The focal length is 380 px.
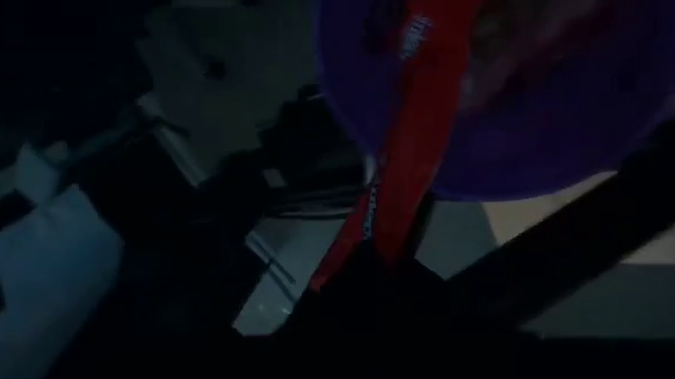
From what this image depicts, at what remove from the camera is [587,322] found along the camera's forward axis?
0.38 m

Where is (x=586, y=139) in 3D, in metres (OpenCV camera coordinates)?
(0.107, -0.021, 0.160)

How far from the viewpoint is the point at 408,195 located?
0.11 m

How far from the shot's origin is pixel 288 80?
4.539 ft

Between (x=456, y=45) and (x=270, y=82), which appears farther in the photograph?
(x=270, y=82)

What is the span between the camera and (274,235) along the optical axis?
2368 mm

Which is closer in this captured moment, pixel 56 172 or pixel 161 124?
pixel 56 172

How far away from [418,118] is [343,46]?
89 mm

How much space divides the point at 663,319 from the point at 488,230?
6.90 inches

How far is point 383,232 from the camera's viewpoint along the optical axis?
106 mm

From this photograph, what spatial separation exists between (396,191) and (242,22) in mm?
1382

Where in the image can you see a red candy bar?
(399, 154)

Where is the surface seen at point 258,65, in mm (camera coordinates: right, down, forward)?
(-294, -460, 1402)

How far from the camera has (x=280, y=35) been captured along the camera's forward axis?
127.6cm

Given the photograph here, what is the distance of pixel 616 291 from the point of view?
337 mm

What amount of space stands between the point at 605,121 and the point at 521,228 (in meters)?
0.20

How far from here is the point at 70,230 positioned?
5.071 ft

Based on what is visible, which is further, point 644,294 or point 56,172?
point 56,172
